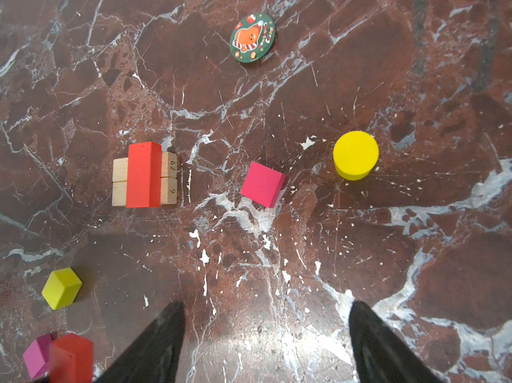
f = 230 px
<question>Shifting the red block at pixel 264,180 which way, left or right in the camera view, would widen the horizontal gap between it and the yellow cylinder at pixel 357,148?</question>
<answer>left</answer>
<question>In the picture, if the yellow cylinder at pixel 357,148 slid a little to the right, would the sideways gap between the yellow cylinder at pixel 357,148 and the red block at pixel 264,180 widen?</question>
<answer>yes</answer>
